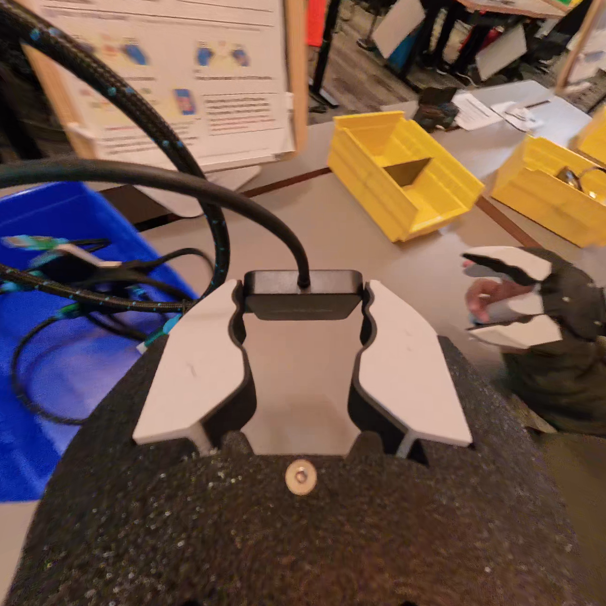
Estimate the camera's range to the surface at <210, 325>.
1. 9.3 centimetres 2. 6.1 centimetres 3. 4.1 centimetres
1

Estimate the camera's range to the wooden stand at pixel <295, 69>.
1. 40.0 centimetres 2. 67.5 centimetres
1

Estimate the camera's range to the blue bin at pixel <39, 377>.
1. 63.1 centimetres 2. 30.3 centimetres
2

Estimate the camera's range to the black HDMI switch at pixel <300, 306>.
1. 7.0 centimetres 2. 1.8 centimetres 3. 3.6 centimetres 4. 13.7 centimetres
4

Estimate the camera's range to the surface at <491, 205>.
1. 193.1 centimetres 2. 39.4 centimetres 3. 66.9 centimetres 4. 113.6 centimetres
3

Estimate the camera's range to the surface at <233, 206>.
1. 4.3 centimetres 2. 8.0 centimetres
2

